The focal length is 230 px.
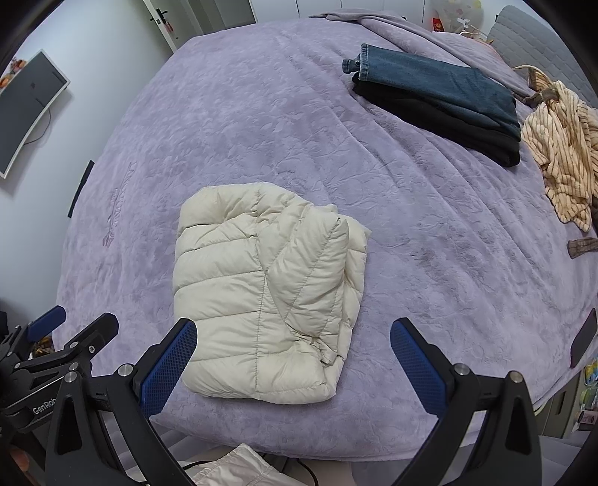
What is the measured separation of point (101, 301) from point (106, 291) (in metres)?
0.030

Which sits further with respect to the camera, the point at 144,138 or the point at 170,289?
the point at 144,138

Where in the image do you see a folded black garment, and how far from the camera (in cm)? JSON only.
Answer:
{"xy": [437, 116], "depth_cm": 34.2}

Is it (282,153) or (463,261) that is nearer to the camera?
(463,261)

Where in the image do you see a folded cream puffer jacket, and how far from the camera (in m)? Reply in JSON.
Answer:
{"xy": [269, 299], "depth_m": 0.242}

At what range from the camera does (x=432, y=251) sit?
30.6 cm

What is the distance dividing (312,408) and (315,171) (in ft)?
1.195

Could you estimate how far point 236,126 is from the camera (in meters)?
0.447

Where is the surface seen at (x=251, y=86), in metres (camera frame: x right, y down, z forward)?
(-0.113, -0.465, 0.502)

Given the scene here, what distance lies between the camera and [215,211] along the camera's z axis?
0.286 metres

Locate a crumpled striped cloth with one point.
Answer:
[564,157]

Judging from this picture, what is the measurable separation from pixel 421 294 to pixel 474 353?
13.8 centimetres

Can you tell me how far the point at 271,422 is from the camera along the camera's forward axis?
0.863 feet

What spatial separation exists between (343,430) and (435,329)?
0.193 m

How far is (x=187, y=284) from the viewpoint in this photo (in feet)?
0.836

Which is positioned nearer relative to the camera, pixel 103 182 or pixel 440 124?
pixel 440 124

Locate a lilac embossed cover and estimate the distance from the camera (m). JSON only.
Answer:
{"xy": [262, 123], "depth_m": 0.435}

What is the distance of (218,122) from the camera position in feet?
1.533

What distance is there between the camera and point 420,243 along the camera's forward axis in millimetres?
312

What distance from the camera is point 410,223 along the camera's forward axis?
0.322m

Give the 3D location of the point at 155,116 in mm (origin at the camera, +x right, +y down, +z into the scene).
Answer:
(-451, -460, 554)
